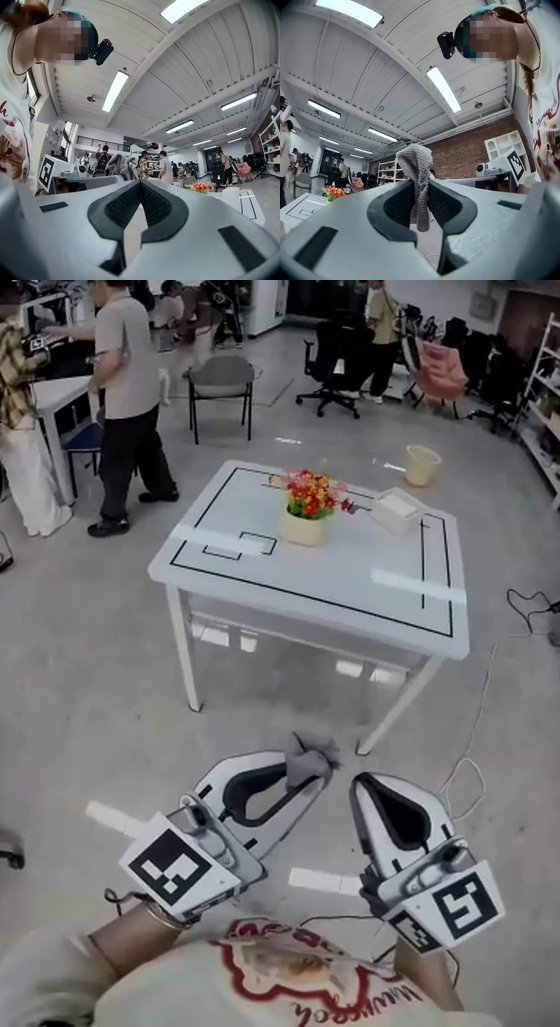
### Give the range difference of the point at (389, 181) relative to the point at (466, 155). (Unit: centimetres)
It's 153 centimetres deeper.

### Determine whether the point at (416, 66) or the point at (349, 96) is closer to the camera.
Closer: the point at (416, 66)

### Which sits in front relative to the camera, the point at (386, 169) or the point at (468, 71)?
Should be the point at (468, 71).

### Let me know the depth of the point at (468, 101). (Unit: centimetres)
It's 203 centimetres away.

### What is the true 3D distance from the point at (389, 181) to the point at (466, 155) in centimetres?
Roughly 399 centimetres.

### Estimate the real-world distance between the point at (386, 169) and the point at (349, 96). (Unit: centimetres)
They're about 412 centimetres apart.

